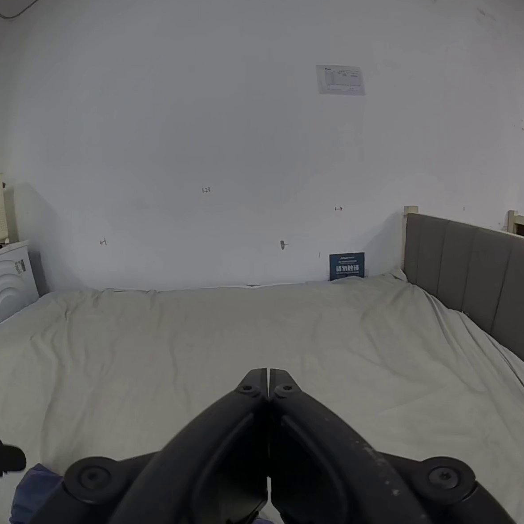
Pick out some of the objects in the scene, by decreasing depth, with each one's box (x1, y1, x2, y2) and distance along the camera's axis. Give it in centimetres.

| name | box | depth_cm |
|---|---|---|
| dark blue sign | [329, 253, 365, 281] | 120.5 |
| white paper notice | [316, 65, 365, 95] | 98.0 |

